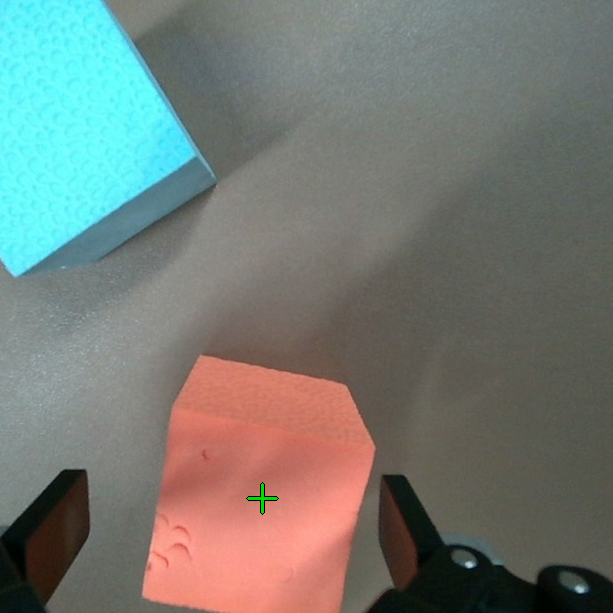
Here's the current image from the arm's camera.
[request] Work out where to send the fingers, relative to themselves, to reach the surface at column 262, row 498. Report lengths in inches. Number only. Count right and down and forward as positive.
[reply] [0.4, -0.4, -0.9]
